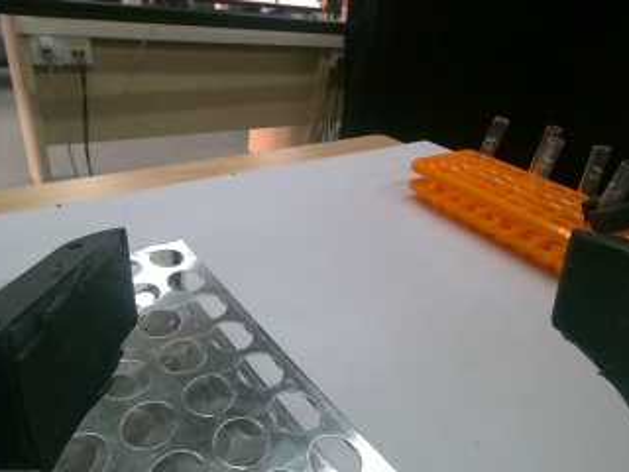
Along the camera's viewing axis, point [374, 227] is 0.46 m out.
Along the camera's viewing axis, point [270, 238] is 0.41 m out.
Along the camera's viewing axis, point [61, 307] is 0.06 m out.
Along the camera's viewing axis, point [79, 32] is 1.30 m out.
Along the camera's viewing axis, point [0, 130] is 2.40 m out.
